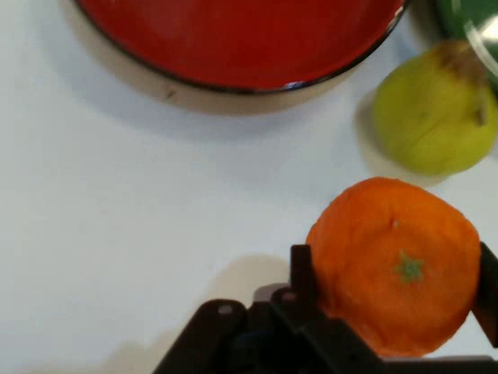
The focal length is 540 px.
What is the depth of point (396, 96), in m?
0.34
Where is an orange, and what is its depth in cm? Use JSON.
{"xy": [395, 265], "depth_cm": 15.5}
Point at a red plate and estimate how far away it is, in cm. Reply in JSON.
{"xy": [235, 16], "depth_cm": 39.0}
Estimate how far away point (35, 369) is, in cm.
31.2
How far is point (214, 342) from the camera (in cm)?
11.8
